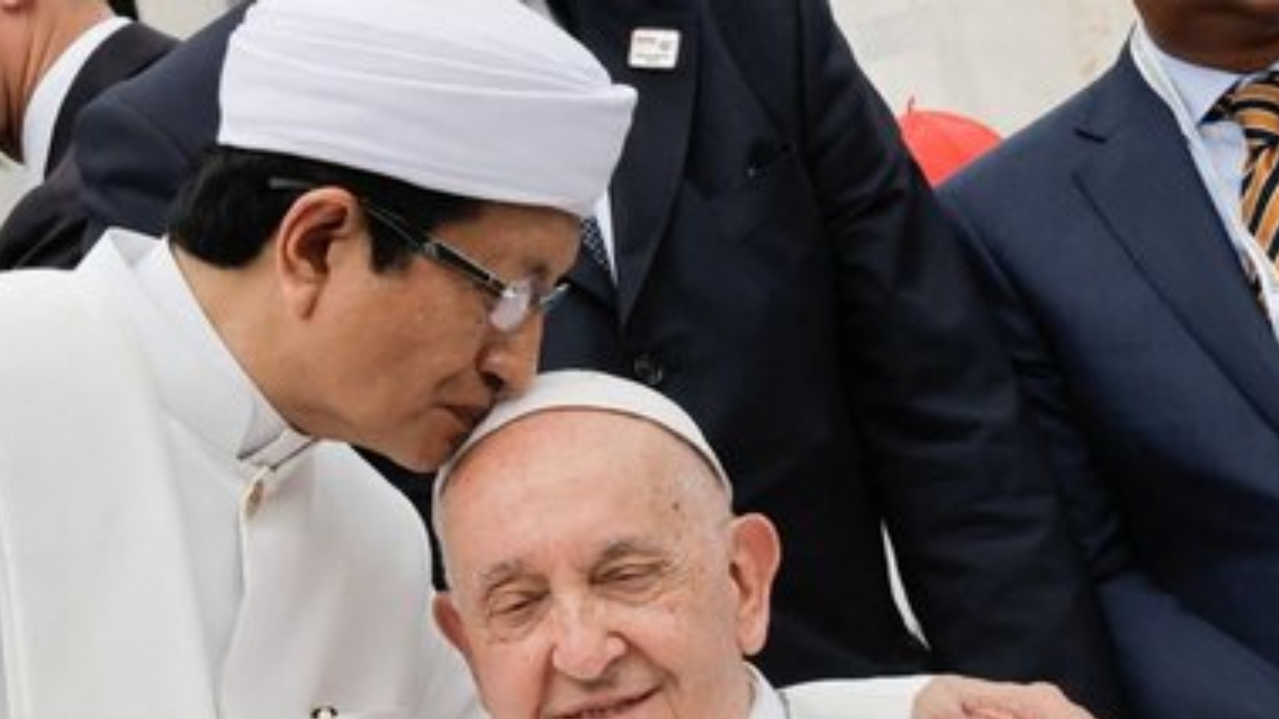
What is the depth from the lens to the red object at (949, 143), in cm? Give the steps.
Opposite edges: (912, 100), (960, 171)
Physical size across the view ≈ 17.6 cm
Apparent size = √((960 − 912)² + (171 − 100)²) = 86 px
Focal length ≈ 3610 px
Depth = focal length × physical size / apparent size = 3610 × 17.6 / 86 = 738.8 cm
